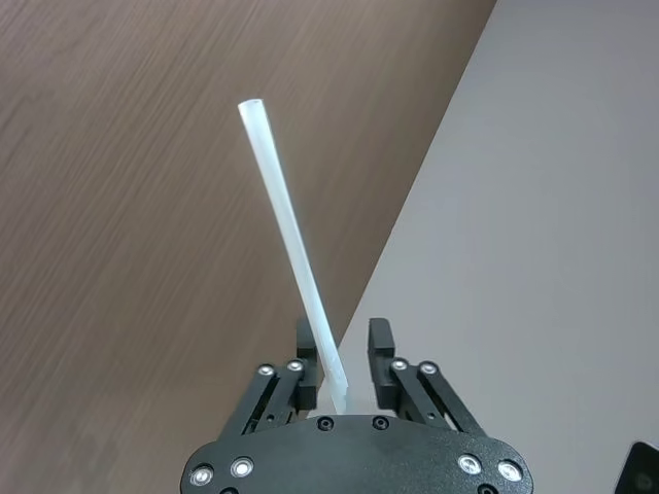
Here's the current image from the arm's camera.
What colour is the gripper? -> Black
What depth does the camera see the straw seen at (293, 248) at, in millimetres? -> approximately 151 mm
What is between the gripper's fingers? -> The lower end of a straw-like stick is between the gripper's fingers.
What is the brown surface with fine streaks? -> A wood-grain surface
